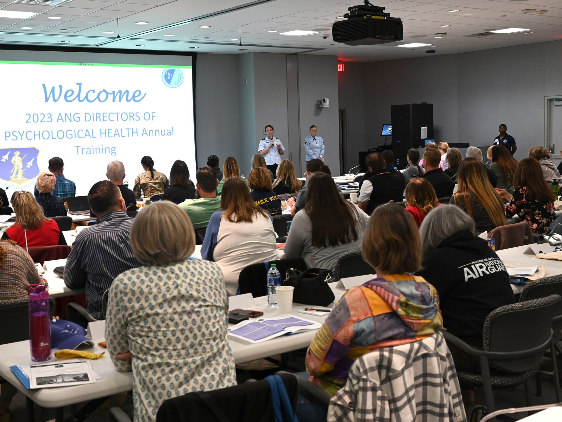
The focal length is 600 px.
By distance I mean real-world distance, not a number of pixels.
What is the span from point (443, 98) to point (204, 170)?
12.2 m

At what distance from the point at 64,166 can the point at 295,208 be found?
23.8ft

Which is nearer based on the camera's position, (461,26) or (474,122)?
(461,26)

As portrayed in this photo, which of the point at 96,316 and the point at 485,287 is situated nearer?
the point at 485,287

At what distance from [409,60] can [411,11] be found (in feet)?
24.4

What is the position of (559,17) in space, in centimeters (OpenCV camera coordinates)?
(476, -330, 1029)

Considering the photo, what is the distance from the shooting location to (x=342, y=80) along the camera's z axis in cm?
1708

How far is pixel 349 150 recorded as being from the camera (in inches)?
686

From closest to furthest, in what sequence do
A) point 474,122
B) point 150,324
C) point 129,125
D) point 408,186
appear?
point 150,324, point 408,186, point 129,125, point 474,122

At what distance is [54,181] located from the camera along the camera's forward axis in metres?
6.25

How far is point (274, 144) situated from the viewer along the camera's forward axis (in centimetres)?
1342

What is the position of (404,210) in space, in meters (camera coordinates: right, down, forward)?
(0.44, 0.00, 2.12)

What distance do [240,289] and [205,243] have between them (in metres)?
0.66

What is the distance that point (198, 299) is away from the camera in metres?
1.99

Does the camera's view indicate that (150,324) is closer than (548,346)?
Yes

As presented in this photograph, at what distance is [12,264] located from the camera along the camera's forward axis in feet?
9.41

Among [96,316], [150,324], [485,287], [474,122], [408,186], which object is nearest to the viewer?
[150,324]

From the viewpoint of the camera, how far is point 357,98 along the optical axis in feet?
57.5

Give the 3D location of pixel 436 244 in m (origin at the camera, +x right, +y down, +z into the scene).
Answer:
(0.69, 0.15, 2.69)

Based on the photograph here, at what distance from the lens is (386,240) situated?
2047 mm

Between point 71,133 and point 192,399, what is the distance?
428 inches

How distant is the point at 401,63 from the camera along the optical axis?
54.5ft

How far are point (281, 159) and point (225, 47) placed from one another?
2.76 metres
